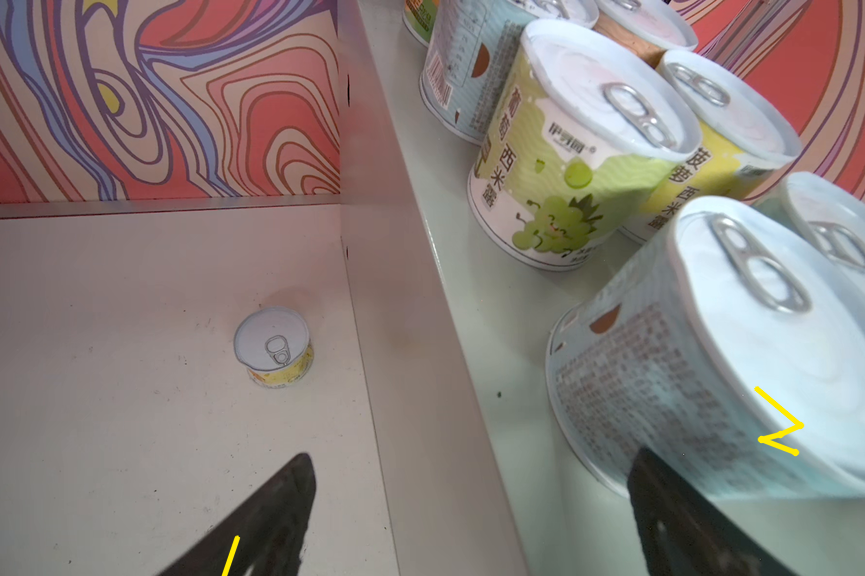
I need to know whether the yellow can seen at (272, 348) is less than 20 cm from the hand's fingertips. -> No.
